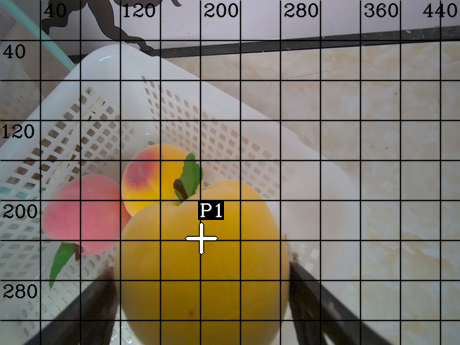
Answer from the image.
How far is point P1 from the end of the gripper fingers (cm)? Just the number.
3.0
